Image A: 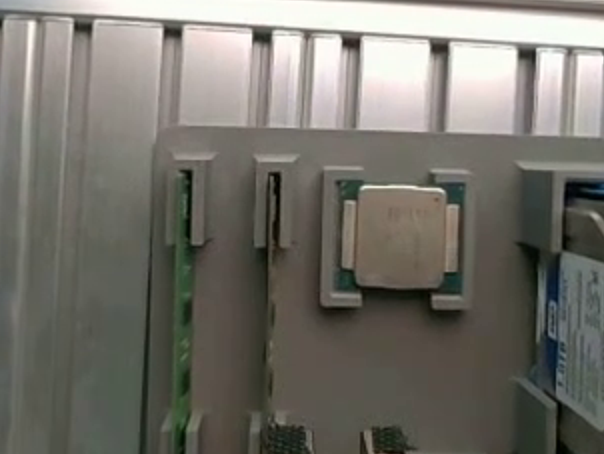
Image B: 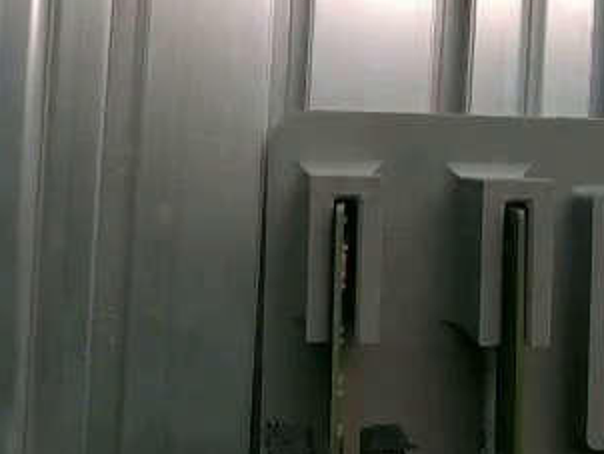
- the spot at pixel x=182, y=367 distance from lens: 0.194 m
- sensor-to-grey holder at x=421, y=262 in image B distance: 0.188 m
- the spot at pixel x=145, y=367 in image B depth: 0.194 m
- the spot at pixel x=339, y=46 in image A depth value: 0.347 m
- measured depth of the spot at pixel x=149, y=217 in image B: 0.191 m
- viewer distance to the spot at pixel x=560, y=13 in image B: 0.192 m
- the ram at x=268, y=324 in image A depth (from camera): 0.341 m
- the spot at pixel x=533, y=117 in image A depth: 0.353 m
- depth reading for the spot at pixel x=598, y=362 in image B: 0.182 m
